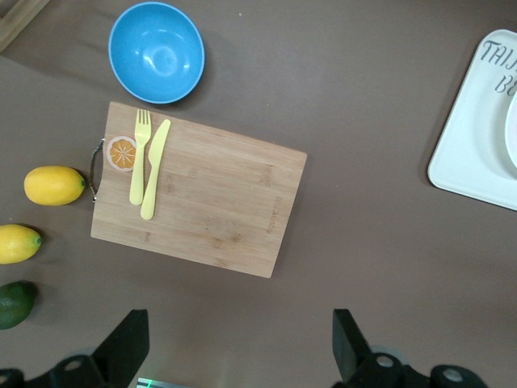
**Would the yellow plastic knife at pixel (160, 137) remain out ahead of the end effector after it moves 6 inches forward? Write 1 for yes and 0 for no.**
1

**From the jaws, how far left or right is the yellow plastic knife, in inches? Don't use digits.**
left by six inches

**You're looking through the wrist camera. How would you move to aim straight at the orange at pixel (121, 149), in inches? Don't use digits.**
left by nine inches, then up by four inches

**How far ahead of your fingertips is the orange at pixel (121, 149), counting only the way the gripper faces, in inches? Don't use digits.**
fourteen inches

